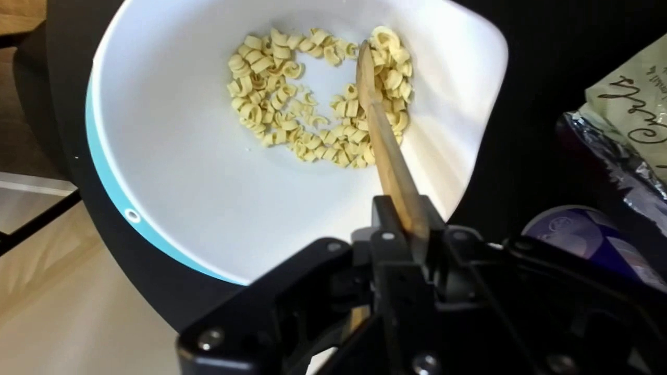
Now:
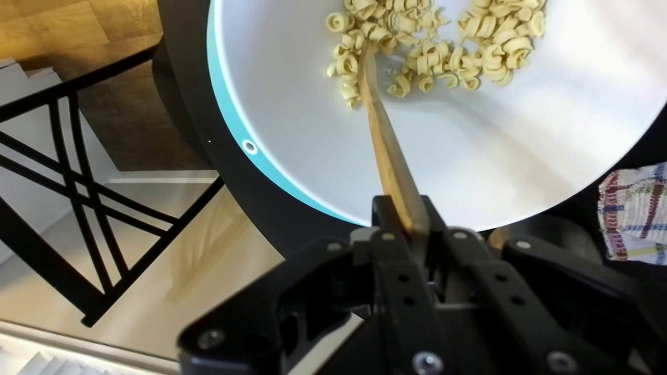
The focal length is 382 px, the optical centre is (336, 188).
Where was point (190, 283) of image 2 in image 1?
[6, 314]
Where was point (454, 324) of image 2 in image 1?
on the gripper
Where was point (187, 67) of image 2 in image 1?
[67, 75]
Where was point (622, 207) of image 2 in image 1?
hidden
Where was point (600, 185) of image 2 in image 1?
hidden
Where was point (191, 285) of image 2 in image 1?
[7, 316]
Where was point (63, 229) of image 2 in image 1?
out of view
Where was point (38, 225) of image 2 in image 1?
out of view
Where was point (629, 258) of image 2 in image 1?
hidden
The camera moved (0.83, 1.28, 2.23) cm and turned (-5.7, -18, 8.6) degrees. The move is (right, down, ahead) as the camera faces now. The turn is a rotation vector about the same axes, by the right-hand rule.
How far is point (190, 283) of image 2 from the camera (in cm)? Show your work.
In image 1: (6, 314)
Lens distortion: small
With the camera's turn undone = (6, 314) rotated by (5.7, 18, -8.6) degrees = (195, 286)
Disparity in x = 195 - 190 = 5 px, too small to triangulate
Estimated depth ~ 117.7 cm
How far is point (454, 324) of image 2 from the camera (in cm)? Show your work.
In image 1: it moves with the camera, so can't triangulate
Estimated depth ~ 9.1 cm
